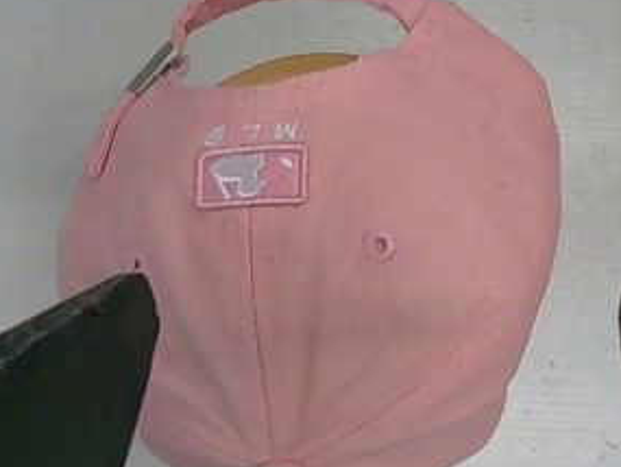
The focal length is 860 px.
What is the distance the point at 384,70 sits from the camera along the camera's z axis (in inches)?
9.34

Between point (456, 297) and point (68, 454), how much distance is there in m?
0.13

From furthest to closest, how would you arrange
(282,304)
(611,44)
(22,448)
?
(611,44)
(282,304)
(22,448)

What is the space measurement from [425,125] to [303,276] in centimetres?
5.3

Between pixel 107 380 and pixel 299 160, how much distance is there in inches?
4.07

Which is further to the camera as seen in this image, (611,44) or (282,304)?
(611,44)

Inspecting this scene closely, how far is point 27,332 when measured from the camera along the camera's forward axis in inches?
4.72

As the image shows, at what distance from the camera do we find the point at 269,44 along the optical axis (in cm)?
46.0

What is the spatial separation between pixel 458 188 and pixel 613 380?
0.929 feet

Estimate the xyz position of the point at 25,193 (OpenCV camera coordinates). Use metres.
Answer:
(-0.146, -0.021, 0.463)

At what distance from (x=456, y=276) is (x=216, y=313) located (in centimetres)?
6.5

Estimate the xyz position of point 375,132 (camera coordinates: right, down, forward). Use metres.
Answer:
(0.018, -0.027, 0.229)

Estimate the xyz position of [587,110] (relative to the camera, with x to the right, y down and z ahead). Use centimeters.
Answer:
(15.4, -6.9, 46.1)

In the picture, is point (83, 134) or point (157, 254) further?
point (83, 134)

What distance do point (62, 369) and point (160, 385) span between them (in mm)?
125

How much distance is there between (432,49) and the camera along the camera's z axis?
247 millimetres

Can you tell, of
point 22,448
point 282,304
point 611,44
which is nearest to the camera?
point 22,448

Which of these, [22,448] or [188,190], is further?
[188,190]

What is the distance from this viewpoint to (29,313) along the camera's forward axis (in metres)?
0.47

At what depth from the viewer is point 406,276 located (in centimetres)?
22.6

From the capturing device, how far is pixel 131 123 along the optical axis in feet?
0.86

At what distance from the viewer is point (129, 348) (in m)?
0.14

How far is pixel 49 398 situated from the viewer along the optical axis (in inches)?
4.54
